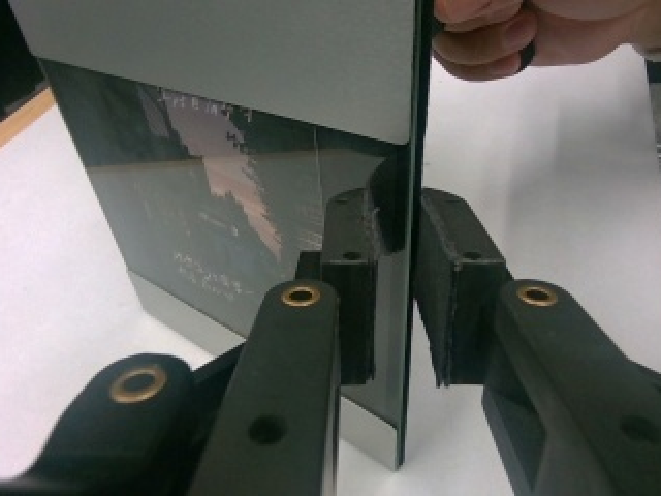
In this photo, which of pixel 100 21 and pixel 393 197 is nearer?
pixel 393 197

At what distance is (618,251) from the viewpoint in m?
0.202

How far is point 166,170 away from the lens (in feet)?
0.536

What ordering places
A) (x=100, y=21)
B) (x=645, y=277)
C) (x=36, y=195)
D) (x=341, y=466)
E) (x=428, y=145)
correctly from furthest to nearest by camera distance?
(x=36, y=195)
(x=428, y=145)
(x=645, y=277)
(x=341, y=466)
(x=100, y=21)

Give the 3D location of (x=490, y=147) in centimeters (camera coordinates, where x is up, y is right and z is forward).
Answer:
(6.3, 10.0, 27.3)

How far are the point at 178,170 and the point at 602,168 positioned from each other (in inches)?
8.73

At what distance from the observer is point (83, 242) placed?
29.4cm

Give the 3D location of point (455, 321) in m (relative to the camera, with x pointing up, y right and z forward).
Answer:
(-0.014, 0.024, 0.083)

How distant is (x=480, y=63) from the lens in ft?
0.585

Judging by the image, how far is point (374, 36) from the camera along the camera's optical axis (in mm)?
77

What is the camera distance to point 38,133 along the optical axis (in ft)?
1.370

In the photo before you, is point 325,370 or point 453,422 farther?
point 453,422

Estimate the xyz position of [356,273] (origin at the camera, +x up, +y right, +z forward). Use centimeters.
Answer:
(-0.5, 0.5, 8.1)

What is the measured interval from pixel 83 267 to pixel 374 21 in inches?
10.15

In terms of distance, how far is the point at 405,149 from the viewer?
0.087 metres

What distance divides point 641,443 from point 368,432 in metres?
0.122

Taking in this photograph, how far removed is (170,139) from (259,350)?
10.7 cm

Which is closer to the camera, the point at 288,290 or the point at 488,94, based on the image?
the point at 288,290

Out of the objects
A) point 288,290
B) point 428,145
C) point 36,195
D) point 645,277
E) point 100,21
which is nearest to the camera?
point 288,290

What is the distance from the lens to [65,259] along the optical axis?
28.7 cm

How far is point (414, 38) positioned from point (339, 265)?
4.2 centimetres

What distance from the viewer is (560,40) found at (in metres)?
0.180

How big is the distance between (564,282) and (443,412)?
84mm
